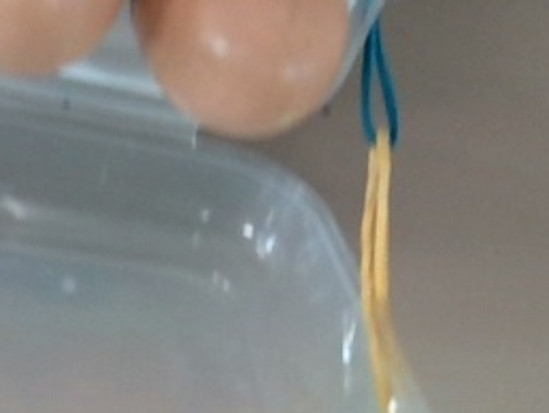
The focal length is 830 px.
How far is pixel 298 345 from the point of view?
0.237 m

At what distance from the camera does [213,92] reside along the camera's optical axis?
0.158 m

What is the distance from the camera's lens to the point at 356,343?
21.2 centimetres

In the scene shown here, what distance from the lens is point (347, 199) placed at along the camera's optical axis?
10.17 inches

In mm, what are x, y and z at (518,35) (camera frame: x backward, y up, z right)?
(-236, 45, 63)

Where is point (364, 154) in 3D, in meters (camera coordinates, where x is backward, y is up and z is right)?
(-0.249, 0.015, 0.025)

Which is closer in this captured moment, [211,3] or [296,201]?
[211,3]

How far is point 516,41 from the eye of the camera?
237 millimetres

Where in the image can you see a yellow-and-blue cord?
(377, 260)

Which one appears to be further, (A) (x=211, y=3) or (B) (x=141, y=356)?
(B) (x=141, y=356)

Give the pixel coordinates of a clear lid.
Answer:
(90, 354)

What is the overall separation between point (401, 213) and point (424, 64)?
0.176 feet

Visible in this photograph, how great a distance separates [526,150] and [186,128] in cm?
11.4

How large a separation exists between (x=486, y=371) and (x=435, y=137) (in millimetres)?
123

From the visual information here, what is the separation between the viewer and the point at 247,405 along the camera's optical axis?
0.805 ft

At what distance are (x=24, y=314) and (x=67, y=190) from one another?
0.040 m

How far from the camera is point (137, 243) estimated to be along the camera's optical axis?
22.7 centimetres

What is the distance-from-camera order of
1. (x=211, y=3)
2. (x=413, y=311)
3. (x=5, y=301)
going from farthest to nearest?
(x=413, y=311)
(x=5, y=301)
(x=211, y=3)

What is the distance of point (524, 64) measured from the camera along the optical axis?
0.243 meters
